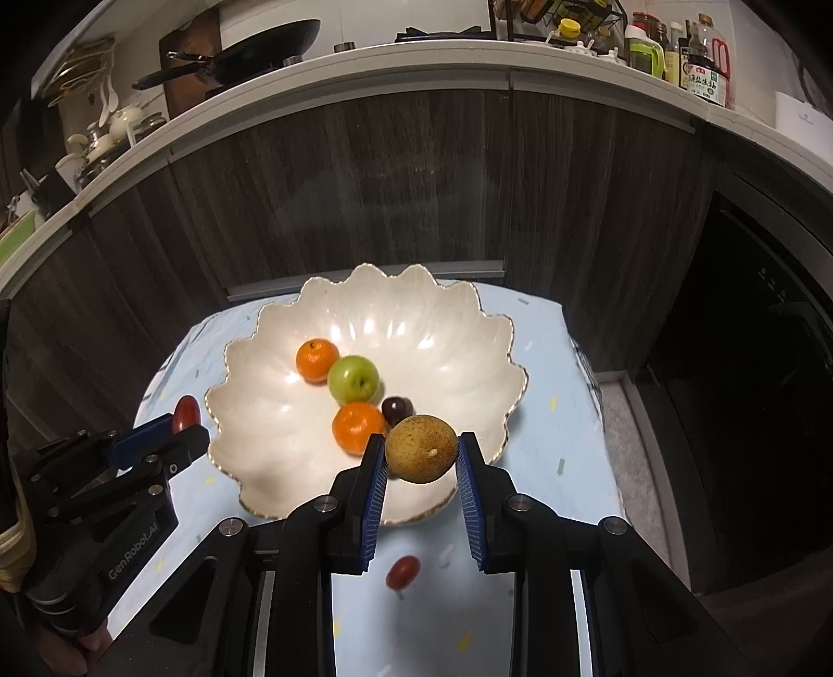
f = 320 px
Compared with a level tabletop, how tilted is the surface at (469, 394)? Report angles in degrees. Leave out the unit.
37
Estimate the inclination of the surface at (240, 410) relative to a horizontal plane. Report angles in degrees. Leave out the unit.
57
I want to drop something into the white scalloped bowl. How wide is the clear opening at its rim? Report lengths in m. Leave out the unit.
0.275
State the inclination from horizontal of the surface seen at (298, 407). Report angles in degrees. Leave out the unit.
4
